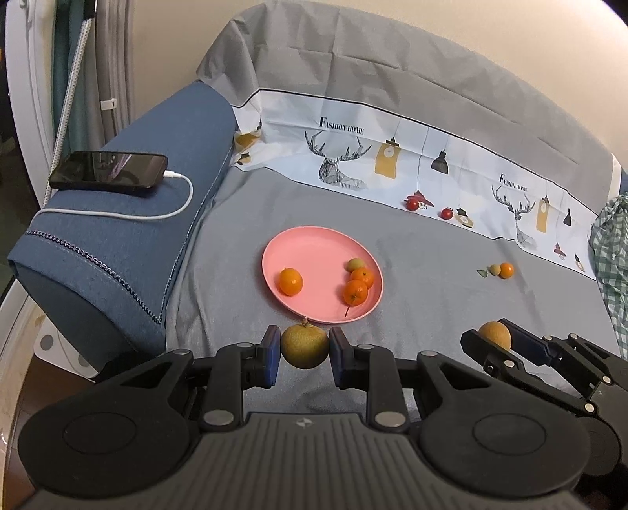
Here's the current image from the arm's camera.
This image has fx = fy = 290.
<question>Checking: how far is the round pink plastic plate from my camera right now in cm? Digits only.</question>
<answer>51.2</answer>
<question>Which has the lower depth value, the small yellow fruit at (x=304, y=344) or the tangerine at (x=291, y=280)?</question>
<answer>small yellow fruit</answer>
<question>Find the true width of the tangerine at (x=291, y=280). (in cm) Digits only.</question>
<answer>3.6</answer>
